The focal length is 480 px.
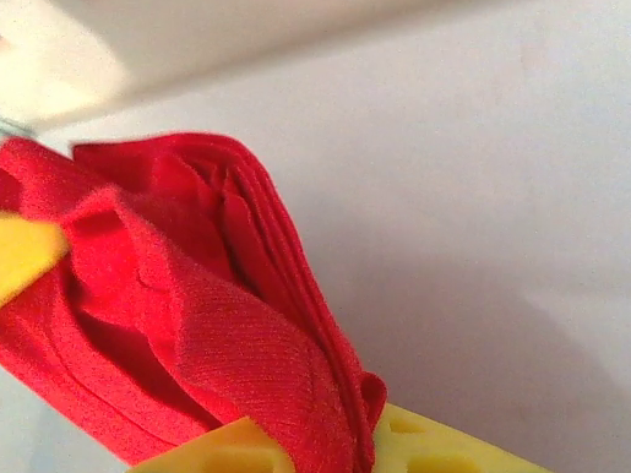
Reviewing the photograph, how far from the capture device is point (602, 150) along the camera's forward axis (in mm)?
228

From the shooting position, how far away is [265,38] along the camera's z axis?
1.210ft

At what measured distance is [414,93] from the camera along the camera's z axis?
0.304 metres

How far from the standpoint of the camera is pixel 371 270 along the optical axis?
0.955 feet

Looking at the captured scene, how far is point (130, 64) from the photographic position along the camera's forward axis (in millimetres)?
445

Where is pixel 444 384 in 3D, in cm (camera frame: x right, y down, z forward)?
(6.7, 7.7, 24.7)

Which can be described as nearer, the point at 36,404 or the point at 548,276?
the point at 548,276

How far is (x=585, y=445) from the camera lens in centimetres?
20.2

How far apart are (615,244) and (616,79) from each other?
0.084 m

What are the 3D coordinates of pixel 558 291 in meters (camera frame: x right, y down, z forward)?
(0.116, 0.026, 0.224)

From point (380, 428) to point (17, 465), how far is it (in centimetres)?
55.9

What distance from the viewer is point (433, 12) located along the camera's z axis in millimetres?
307

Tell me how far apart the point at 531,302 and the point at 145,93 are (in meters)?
0.424

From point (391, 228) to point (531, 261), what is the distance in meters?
0.084

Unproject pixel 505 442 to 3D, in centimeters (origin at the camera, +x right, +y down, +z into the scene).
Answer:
(9.1, 9.9, 22.2)

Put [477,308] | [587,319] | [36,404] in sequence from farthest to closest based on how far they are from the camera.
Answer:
[36,404] → [477,308] → [587,319]

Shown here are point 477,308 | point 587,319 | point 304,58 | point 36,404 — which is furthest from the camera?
point 36,404

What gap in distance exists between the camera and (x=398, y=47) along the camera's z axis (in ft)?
1.051

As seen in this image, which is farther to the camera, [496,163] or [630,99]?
[496,163]

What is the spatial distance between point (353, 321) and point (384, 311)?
0.070ft

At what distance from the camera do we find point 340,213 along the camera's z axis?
0.317m

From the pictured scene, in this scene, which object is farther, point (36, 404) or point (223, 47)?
point (36, 404)

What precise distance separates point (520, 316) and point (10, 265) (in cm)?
22.6
